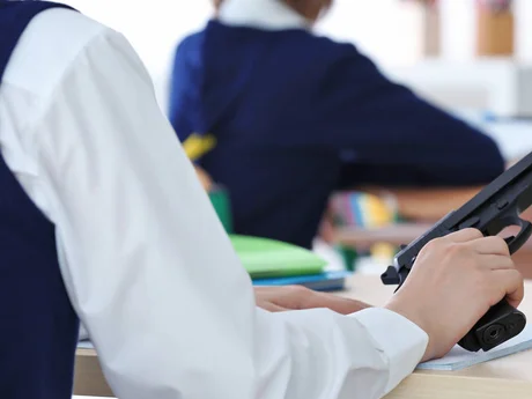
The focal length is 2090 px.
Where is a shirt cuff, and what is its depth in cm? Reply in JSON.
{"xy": [394, 341], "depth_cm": 168.0}
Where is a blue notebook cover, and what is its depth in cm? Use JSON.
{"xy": [501, 351], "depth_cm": 175.8}
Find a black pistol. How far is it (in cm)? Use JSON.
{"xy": [496, 220], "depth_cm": 182.6}
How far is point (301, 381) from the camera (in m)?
1.614
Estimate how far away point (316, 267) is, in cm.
212.1
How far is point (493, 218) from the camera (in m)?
1.824
